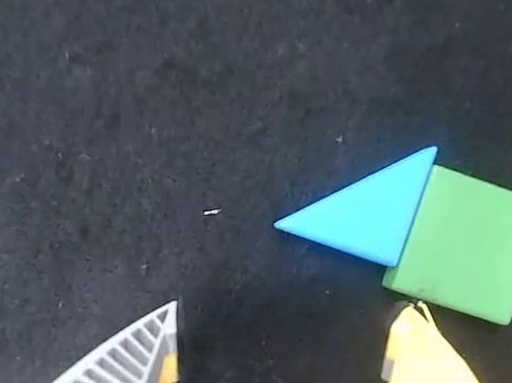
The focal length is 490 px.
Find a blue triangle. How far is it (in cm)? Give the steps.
Position in the image: (367, 211)
Edge pixels: (353, 183), (394, 265)
Apparent size = √((394 - 353)² + (265 - 183)²) = 92 px
Actual size ≈ 2.4 cm
Distance from the camera = focal length · actual size / apparent size = 490 · 2.4 / 92 = 12.8 cm
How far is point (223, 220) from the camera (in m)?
0.135
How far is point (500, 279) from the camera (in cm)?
13.1
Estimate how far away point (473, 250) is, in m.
0.130
